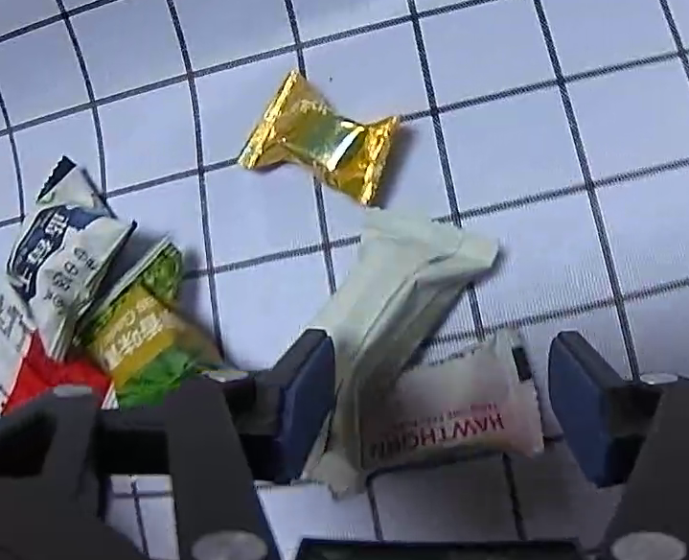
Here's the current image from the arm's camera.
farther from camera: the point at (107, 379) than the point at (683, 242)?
Yep

